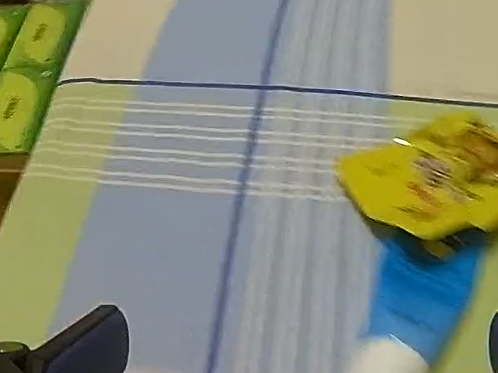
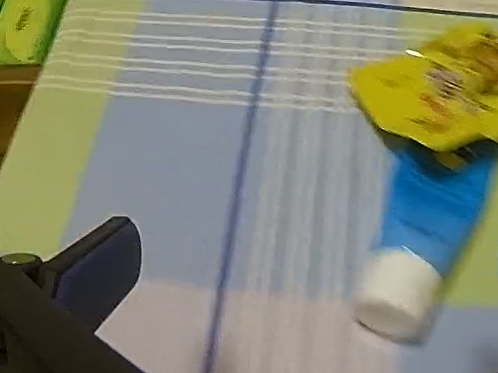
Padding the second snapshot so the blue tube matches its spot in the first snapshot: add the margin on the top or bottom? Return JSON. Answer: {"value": "top"}
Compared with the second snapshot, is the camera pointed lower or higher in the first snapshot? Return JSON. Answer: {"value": "higher"}
